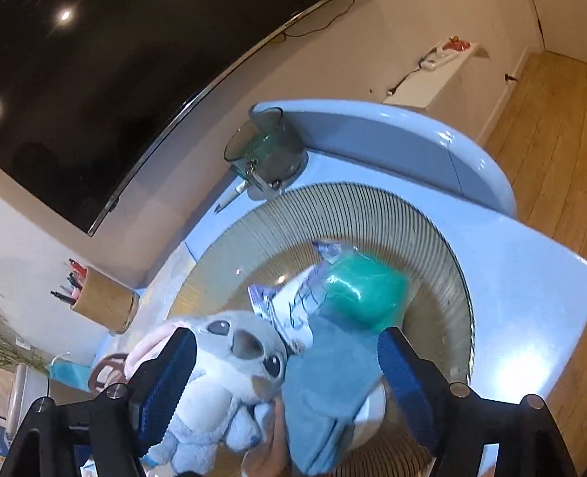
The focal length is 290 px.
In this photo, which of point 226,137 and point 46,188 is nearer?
point 46,188

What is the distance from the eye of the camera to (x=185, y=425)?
143 mm

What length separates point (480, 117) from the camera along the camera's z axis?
0.977 meters

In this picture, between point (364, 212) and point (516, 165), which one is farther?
point (516, 165)

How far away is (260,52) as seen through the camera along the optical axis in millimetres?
473

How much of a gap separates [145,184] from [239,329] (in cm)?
40.1

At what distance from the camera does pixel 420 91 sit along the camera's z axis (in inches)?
24.58

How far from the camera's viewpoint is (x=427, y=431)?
0.062 metres

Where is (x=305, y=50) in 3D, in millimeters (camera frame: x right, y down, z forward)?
(29, -404, 518)

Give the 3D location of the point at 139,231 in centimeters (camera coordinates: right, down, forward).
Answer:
(-29.8, -1.8, 50.1)

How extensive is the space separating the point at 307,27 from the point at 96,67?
429mm

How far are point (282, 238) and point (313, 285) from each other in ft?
0.279

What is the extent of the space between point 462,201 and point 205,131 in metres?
0.446

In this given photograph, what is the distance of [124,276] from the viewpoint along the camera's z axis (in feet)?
1.684

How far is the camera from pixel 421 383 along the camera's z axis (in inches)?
2.90

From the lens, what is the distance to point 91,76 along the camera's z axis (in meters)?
0.277

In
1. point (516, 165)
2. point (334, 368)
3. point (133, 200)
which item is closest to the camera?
point (334, 368)

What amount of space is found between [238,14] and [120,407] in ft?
1.613

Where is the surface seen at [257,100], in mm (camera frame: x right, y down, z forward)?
(-69, -275, 520)

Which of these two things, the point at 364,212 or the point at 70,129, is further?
the point at 70,129

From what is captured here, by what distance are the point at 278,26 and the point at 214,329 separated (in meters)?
0.460

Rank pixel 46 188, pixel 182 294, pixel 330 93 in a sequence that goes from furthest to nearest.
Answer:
pixel 330 93 > pixel 46 188 > pixel 182 294

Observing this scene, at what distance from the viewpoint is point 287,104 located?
1.218 feet
